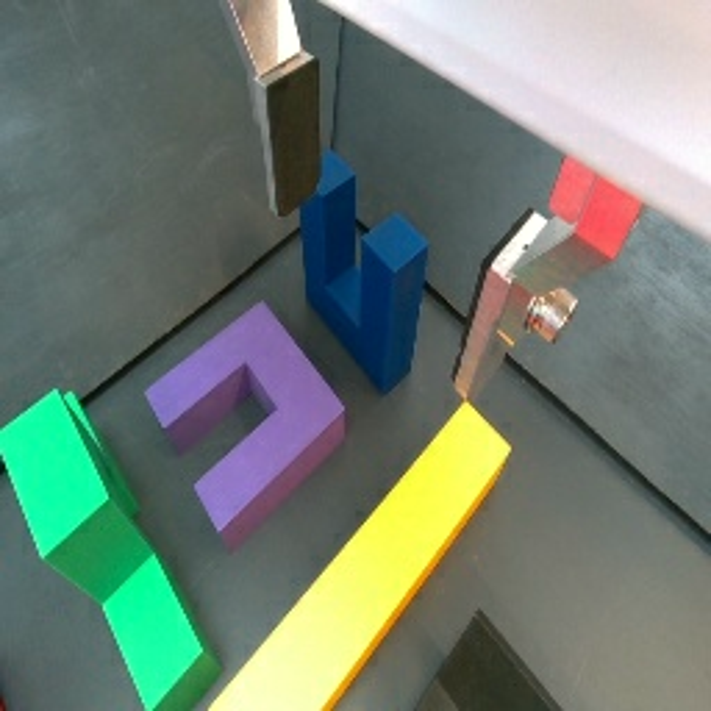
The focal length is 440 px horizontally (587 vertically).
(1) Work out how much farther the spot at column 48, row 612 lies from the camera than the spot at column 309, row 176 does. [millimetres] Roughly is fine.
Solution: 115 millimeters
(2) Work out how much farther the spot at column 190, row 598 lies from the camera than the spot at column 143, row 659 does. [millimetres] Roughly is fine.
Solution: 56 millimeters
(3) Work out how much farther the spot at column 262, row 265 lies from the camera than the spot at column 204, row 495 does. [millimetres] Roughly is fine.
Solution: 133 millimeters
(4) Depth of the spot at column 476, row 565 from the viewer (millimetres)? Roughly is fine.
Solution: 277 millimeters
